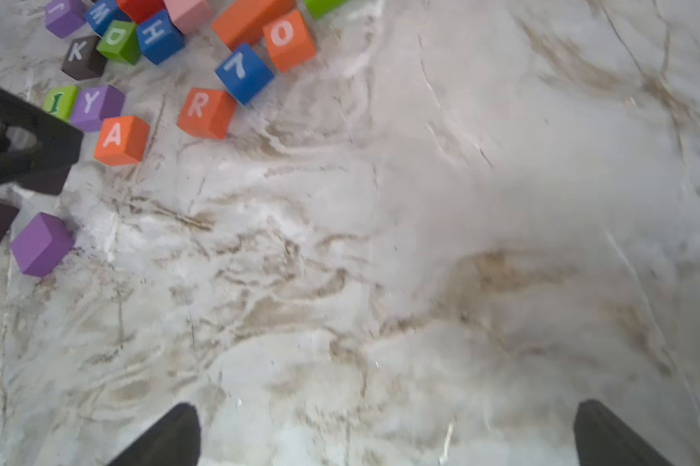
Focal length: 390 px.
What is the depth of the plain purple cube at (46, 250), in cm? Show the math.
Physical size ~ 3.3 cm
Opposite edges: (23, 229), (59, 262)
Size in pixels = sqrt((59 - 23)**2 + (262 - 229)**2) = 49 px
Distance = focal length * physical size / size in pixels = 390 * 3.3 / 49 = 26.3 cm
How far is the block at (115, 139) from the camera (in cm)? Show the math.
Physical size ~ 3.2 cm
Opposite edges: (99, 135), (145, 146)
Size in pixels = sqrt((145 - 99)**2 + (146 - 135)**2) = 47 px
Distance = focal length * physical size / size in pixels = 390 * 3.2 / 47 = 26.6 cm
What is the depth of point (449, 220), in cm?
20.6
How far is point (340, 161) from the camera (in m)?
0.237
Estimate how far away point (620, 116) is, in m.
0.200
